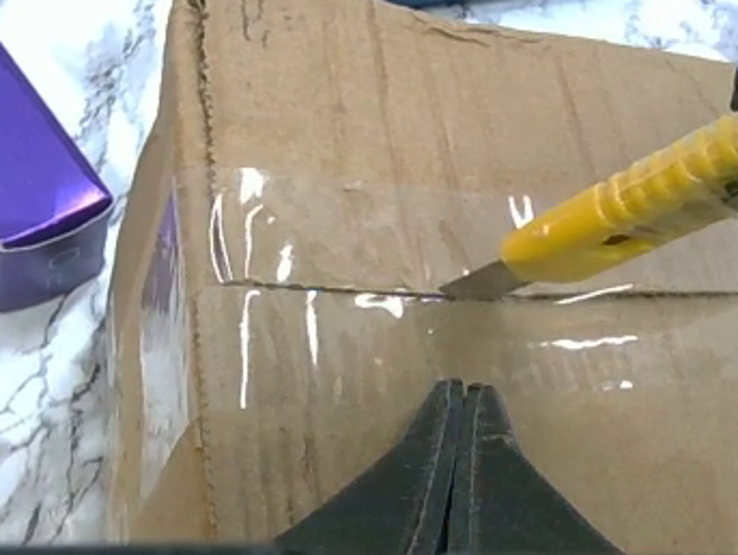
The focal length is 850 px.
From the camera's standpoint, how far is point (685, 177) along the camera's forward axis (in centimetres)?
11.6

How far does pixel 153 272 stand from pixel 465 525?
0.327 ft

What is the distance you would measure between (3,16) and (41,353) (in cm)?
14.5

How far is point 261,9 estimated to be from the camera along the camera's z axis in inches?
6.92

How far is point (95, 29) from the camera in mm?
374

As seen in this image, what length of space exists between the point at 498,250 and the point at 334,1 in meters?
0.07

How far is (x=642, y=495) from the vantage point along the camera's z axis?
0.15 metres

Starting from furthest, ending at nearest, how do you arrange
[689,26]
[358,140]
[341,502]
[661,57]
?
[689,26] > [661,57] > [358,140] > [341,502]

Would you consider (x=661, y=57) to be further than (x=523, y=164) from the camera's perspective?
Yes

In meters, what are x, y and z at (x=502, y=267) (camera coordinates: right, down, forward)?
(0.024, -0.002, 0.151)

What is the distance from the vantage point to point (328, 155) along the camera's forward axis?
0.541 ft

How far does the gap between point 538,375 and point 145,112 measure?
0.836ft

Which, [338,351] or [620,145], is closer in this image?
[338,351]

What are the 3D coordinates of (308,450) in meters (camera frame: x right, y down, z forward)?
(-0.009, 0.028, 0.138)

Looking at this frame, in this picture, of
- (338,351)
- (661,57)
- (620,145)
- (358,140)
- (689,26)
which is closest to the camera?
(338,351)

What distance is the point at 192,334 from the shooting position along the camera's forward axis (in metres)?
0.14

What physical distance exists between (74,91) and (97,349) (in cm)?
11.0

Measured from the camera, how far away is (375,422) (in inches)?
5.67

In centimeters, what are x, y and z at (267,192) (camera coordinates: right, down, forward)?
(-1.8, -1.5, 15.7)

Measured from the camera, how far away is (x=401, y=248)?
0.528 feet

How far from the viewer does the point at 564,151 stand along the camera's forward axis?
0.615 ft

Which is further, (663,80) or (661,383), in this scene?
(663,80)

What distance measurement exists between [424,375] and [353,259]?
25 mm
